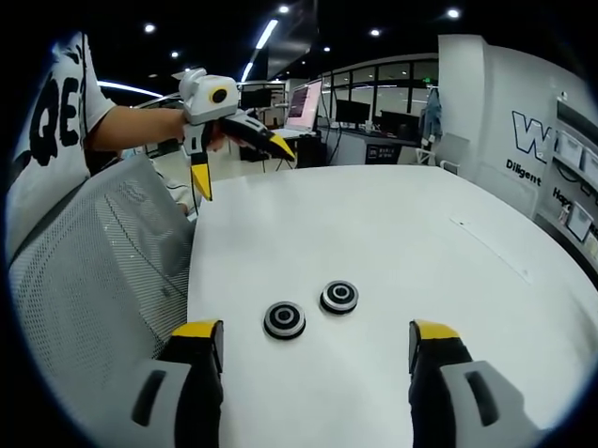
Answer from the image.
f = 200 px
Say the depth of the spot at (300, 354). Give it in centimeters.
About 16.9 centimeters.
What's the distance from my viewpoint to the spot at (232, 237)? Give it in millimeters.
About 344 millimeters.
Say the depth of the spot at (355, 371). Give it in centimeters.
About 14.8 centimeters.
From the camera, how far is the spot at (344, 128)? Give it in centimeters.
About 228.2 centimeters.
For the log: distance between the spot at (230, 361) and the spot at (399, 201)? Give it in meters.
About 0.505 meters.
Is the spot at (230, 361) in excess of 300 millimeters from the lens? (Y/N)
N.
